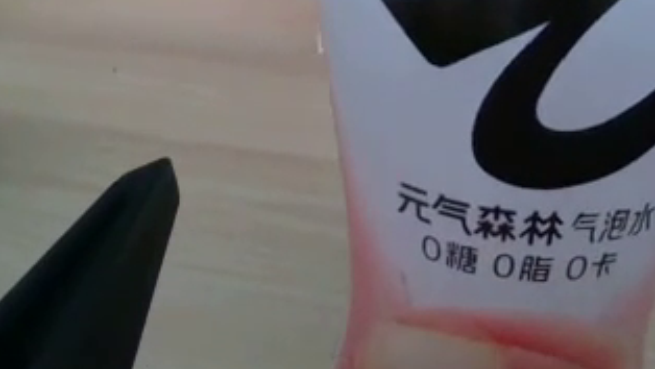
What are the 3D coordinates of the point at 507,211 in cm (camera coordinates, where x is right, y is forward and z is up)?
(2.3, 8.4, -0.3)

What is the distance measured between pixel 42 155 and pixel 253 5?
213 millimetres

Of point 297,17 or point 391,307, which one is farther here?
point 297,17

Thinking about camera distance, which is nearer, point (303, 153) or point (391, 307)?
point (391, 307)

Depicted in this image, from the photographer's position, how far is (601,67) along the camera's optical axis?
70mm

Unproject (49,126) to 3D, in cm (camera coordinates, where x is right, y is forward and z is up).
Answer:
(-13.3, 34.8, 2.8)

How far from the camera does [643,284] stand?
9.7 cm

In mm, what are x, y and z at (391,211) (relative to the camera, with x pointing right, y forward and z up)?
(9, 94, -4)

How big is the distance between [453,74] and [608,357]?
5.8 centimetres

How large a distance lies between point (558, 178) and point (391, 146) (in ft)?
0.069

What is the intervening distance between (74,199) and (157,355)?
0.101 meters

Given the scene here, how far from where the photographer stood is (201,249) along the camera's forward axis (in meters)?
0.258

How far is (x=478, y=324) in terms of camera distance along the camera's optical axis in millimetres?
98

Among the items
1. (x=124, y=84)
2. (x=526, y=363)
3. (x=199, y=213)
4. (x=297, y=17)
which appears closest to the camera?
(x=526, y=363)

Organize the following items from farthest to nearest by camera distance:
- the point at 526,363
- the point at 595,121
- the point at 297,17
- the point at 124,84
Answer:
the point at 297,17 → the point at 124,84 → the point at 526,363 → the point at 595,121

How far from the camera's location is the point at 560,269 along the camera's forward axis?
0.291 feet

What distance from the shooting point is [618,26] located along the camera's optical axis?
6.7 cm

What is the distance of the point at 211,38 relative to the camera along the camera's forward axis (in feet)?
1.444

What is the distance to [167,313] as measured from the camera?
0.754ft

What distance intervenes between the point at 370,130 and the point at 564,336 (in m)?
0.043

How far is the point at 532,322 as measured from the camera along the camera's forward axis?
96 millimetres

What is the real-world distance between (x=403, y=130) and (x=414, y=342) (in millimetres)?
40
